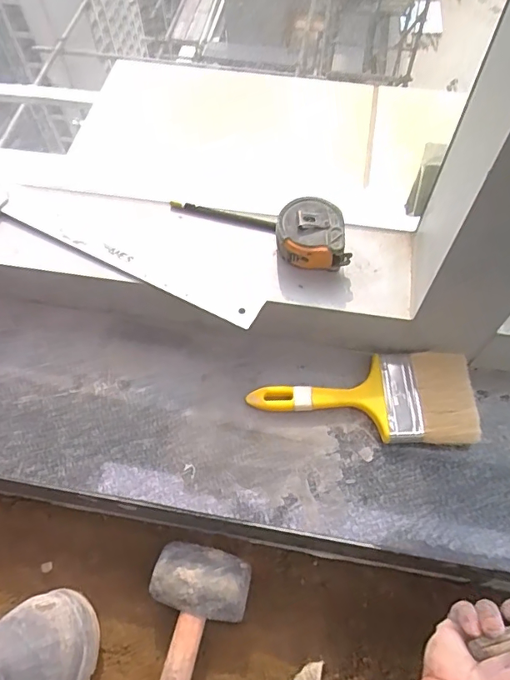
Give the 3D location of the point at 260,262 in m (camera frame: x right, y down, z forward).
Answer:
(0.006, -0.082, 0.523)

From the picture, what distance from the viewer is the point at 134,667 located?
1.635 ft

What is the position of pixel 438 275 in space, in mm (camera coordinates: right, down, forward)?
(159, -56, 429)

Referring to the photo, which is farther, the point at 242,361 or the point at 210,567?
the point at 242,361

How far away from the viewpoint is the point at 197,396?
53.7 cm

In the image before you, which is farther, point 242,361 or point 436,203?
point 242,361

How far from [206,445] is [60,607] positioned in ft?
0.663

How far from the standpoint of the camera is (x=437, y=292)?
1.481 feet

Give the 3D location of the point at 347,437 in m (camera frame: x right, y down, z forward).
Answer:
(0.096, 0.101, 0.516)

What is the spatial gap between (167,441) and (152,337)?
0.125 meters

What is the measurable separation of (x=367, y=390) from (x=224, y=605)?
10.05 inches

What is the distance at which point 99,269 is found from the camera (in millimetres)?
520

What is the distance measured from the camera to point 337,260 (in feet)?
1.660

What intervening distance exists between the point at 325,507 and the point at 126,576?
23.8cm

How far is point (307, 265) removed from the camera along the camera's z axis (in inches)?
20.23

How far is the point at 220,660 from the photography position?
0.500m

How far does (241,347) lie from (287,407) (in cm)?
8.9

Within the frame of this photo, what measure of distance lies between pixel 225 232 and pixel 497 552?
1.376ft

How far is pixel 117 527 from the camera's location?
0.567 m

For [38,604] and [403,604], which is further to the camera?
[403,604]

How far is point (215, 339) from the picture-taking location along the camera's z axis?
1.847ft
